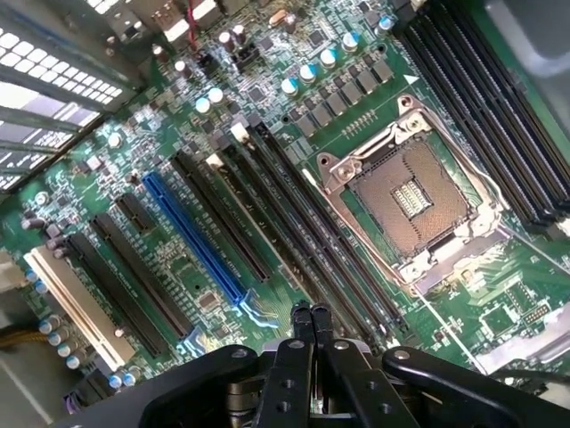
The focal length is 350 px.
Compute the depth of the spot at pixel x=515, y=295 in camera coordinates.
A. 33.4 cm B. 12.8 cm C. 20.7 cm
C.

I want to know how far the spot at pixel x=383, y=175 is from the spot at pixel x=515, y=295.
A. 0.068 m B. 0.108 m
B.

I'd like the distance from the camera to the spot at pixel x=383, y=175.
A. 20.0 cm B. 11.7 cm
A.

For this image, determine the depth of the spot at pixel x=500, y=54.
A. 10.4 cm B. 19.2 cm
B.

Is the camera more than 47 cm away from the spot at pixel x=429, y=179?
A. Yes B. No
B.

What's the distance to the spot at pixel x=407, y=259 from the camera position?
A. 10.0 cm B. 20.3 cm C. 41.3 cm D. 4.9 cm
B.

